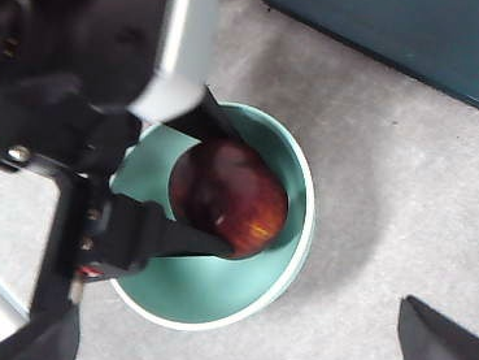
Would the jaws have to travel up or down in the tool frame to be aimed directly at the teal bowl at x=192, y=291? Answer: Down.
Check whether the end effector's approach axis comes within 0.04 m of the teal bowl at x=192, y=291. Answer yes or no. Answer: No.
